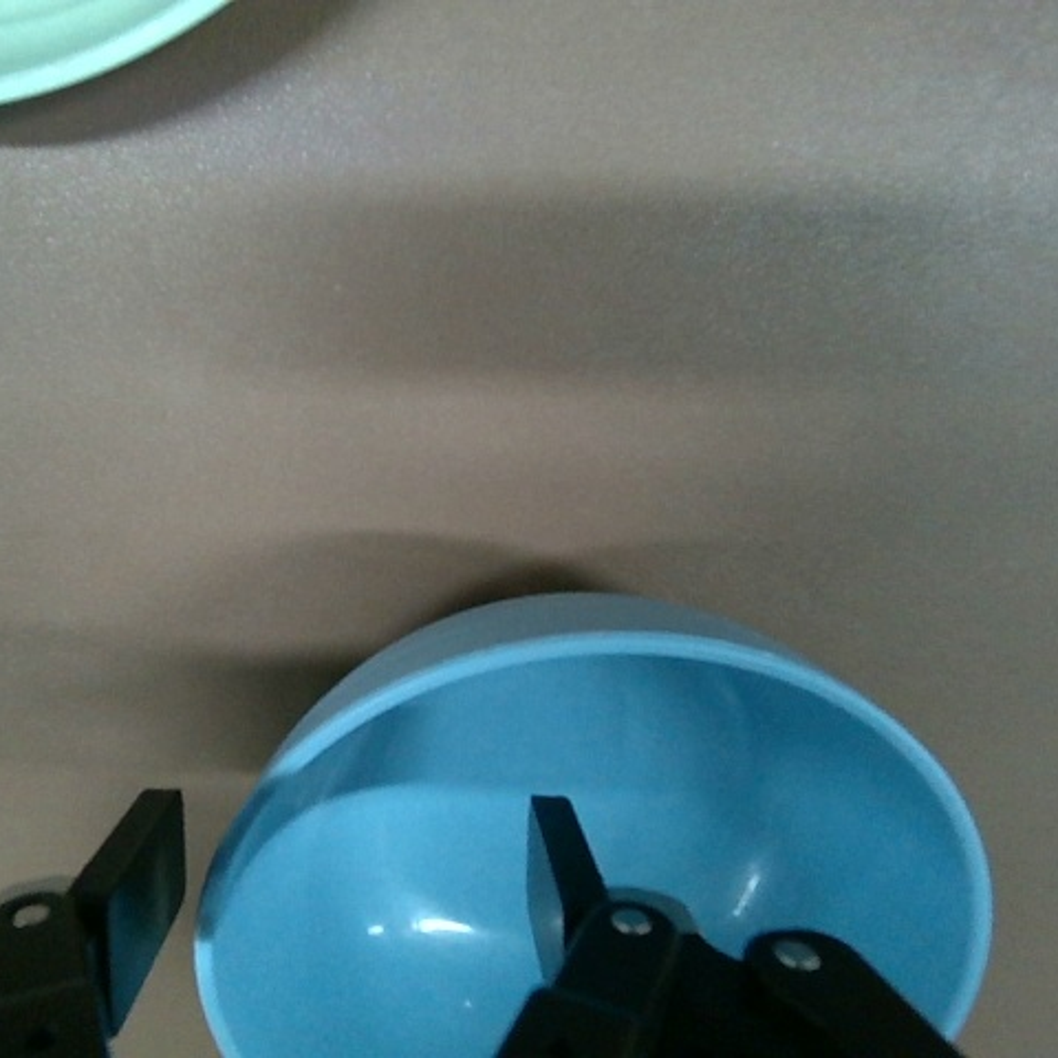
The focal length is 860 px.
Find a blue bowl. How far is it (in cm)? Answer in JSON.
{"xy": [737, 783], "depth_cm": 18.5}
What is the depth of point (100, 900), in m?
0.120
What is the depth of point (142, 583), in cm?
18.0
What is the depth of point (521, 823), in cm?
19.6
